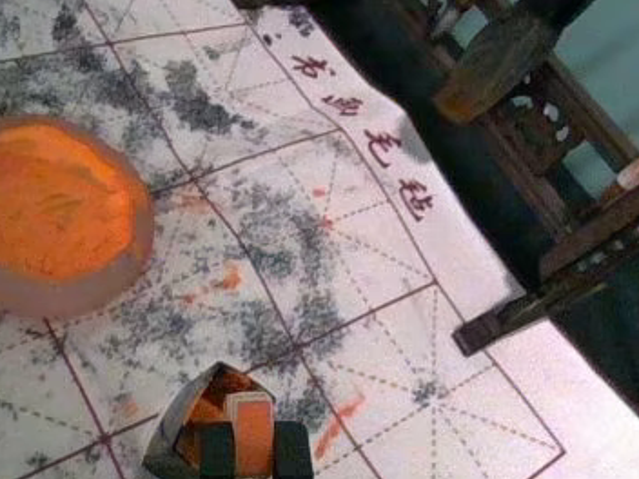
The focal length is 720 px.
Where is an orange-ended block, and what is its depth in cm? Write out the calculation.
Pixel: (249, 409)
Edge pixels: (249, 392), (249, 478)
Apparent span = 478 − 392 = 86 px
Real span ≈ 1.8 cm
Depth = focal length × real span / apparent span = 720 × 1.8 / 86 = 15.1 cm
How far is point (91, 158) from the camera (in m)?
0.331
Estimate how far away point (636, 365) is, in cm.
38.4
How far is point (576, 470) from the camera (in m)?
0.333
